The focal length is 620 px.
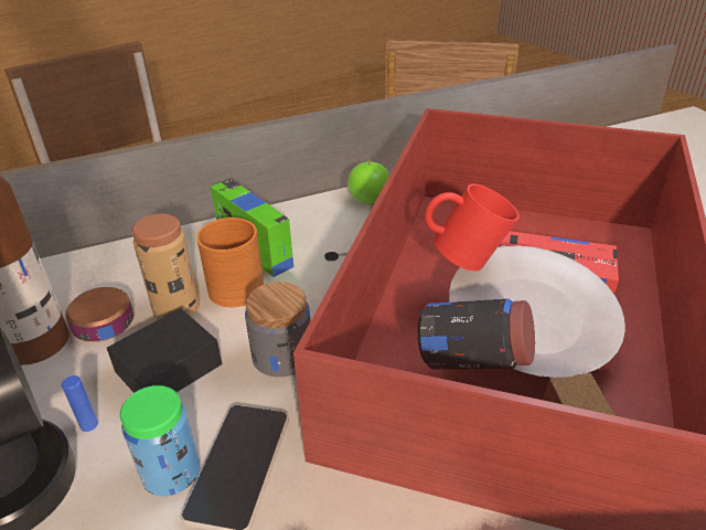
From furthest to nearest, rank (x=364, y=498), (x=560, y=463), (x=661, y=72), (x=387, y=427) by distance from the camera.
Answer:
(x=661, y=72) → (x=364, y=498) → (x=387, y=427) → (x=560, y=463)

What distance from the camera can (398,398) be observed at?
58.2cm

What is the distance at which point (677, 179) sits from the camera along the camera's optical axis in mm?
908

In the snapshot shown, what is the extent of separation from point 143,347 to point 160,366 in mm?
44

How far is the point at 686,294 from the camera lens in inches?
29.89

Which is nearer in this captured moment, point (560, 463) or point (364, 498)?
point (560, 463)

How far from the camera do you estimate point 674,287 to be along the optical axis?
32.34 inches

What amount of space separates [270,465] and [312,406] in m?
0.10

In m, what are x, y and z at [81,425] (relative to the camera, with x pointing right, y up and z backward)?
(-0.317, -0.187, -0.723)

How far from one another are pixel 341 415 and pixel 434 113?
598 millimetres

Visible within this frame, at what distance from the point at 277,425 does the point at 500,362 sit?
265 millimetres

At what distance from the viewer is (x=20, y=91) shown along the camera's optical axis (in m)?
1.89

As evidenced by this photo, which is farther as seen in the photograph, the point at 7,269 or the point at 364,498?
the point at 7,269

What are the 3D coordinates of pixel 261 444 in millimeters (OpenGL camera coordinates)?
(-103, -203, -702)

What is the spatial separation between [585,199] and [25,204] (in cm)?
94.6

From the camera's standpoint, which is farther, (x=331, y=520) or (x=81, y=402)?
(x=81, y=402)

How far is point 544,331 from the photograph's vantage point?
0.80 metres

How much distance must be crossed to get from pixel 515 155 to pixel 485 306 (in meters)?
0.44

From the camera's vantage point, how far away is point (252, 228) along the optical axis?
0.90m

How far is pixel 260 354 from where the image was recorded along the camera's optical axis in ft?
2.53

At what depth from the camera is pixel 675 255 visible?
0.84 m

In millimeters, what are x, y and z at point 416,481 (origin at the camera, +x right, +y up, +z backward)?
(66, -227, -651)

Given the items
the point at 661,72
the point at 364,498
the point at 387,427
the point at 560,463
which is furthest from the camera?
the point at 661,72
